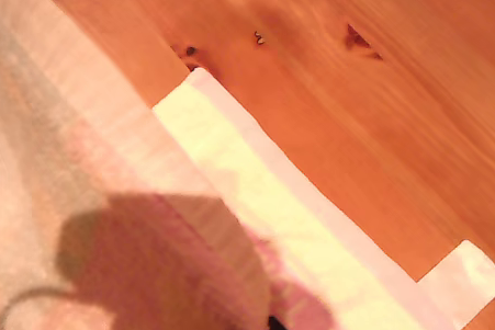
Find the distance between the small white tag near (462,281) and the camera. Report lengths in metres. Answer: Relative to the camera, the small white tag near (462,281) sits at a depth of 0.244 m.
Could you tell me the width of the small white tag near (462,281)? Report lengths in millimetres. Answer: The small white tag near (462,281) has a width of 35 mm.
